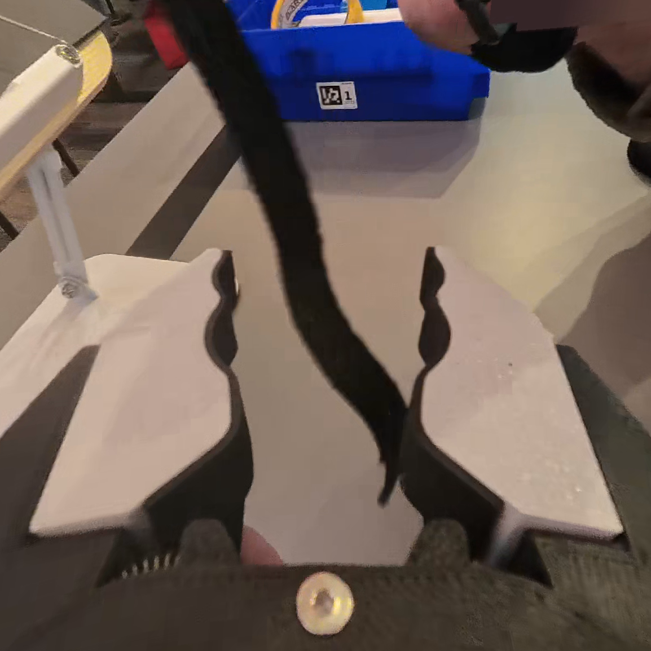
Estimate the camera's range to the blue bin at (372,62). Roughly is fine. 408 mm
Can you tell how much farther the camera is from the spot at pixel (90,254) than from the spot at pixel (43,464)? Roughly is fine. 345 mm
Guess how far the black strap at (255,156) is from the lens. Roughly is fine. 73 mm
